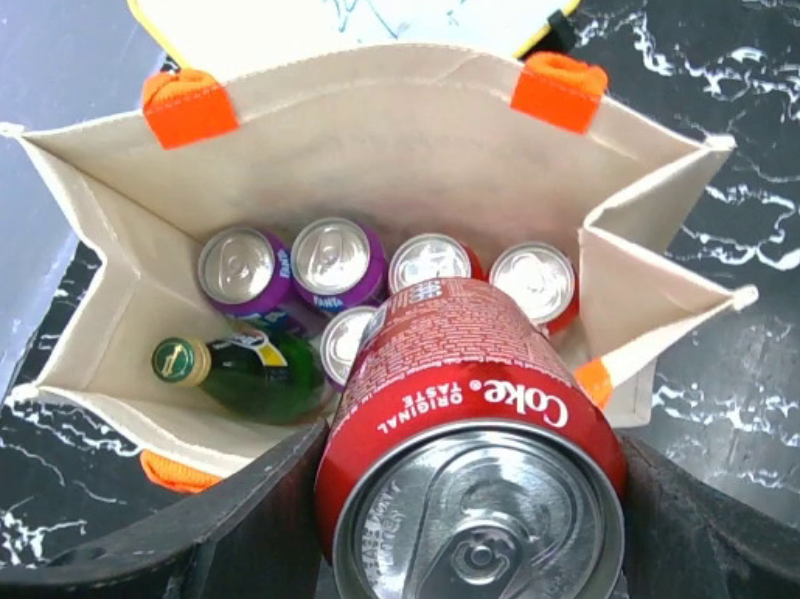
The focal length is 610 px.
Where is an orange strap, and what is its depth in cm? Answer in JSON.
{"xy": [560, 89], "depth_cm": 27.1}
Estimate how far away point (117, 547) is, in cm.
7.6
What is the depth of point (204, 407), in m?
0.369
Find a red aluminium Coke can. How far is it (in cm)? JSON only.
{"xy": [473, 474], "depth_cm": 10.6}
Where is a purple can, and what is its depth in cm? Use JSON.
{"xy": [246, 267], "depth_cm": 41.1}
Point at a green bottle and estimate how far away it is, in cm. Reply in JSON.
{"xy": [263, 376], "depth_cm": 39.2}
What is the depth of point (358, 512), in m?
0.107
